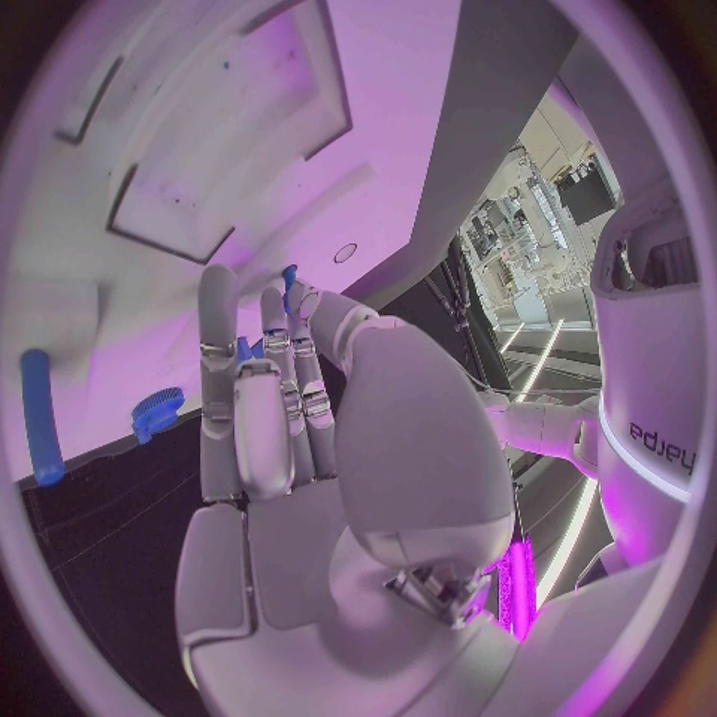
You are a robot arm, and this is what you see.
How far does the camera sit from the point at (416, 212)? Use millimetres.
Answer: 178 millimetres.
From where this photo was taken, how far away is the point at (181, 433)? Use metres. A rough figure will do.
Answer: 0.59 metres.
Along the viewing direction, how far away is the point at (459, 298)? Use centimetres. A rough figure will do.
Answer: 64 centimetres.
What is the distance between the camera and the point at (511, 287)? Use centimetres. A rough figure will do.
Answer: 280 centimetres.
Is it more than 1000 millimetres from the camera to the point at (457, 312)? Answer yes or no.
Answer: No.
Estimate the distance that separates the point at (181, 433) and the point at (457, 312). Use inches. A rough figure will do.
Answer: 43 inches.
